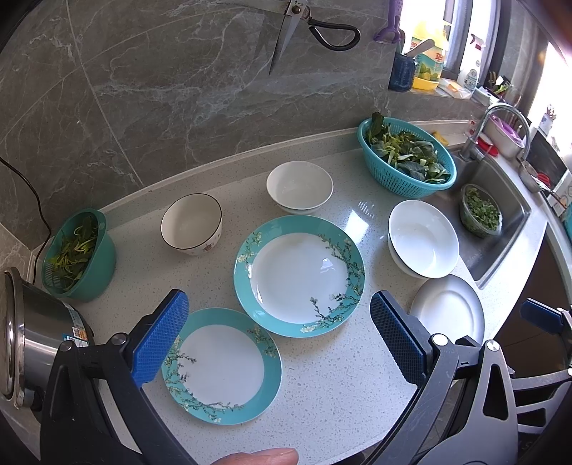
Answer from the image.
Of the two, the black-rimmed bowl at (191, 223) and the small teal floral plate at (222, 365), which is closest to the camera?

the small teal floral plate

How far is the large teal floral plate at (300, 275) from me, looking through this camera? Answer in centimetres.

approx. 38 cm

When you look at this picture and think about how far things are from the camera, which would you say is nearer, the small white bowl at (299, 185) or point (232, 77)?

point (232, 77)

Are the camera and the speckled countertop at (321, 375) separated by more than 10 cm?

yes

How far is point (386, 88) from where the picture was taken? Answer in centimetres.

approx. 43 cm

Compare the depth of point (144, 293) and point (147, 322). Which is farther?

point (144, 293)

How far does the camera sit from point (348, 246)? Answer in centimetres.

approx. 37 cm

